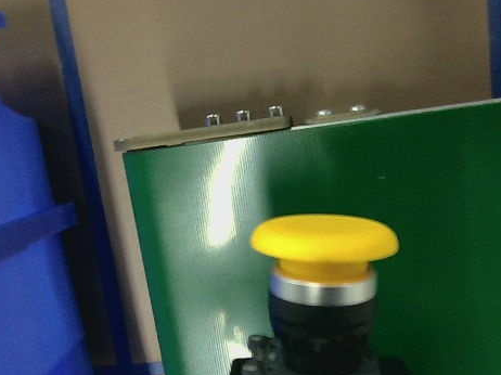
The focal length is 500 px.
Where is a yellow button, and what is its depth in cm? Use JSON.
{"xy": [316, 247], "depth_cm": 13.5}
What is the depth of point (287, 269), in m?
0.140
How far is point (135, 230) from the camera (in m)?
0.303
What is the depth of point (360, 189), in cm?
22.1
